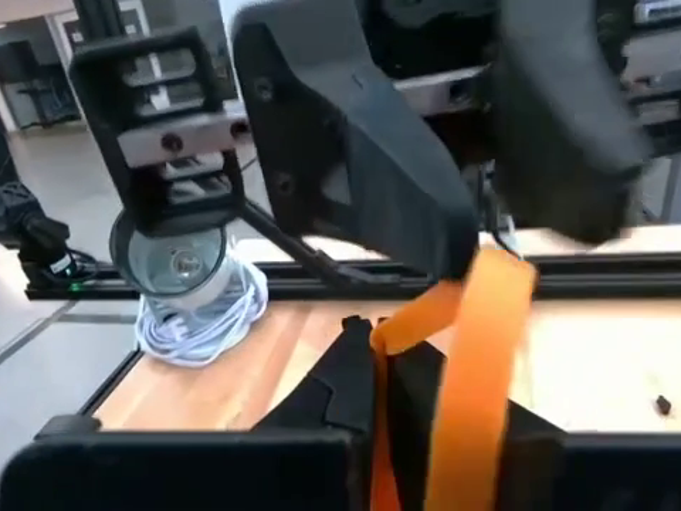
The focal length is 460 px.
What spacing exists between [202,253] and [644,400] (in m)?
0.45

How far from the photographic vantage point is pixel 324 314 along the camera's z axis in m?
0.56

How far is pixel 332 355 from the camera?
8.3 cm

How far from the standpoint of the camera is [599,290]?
20.02 inches

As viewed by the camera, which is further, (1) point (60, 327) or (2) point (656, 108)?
(1) point (60, 327)

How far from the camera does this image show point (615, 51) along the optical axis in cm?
11.4

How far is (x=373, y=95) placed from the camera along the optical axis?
90mm

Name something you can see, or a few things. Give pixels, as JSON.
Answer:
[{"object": "flat orange rubber band", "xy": [474, 341]}]

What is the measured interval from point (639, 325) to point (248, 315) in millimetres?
413

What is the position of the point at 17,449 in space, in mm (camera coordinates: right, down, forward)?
(-1096, 658, 1501)

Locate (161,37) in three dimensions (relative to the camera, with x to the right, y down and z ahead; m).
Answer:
(-0.047, -0.056, 0.117)

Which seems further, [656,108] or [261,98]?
[656,108]

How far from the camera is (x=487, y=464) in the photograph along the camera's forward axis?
0.05 meters

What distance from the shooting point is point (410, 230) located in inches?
2.90

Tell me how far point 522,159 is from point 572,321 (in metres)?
0.45

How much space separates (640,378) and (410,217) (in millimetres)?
432

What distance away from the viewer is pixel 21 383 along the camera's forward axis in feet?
5.97

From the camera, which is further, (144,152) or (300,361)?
(300,361)
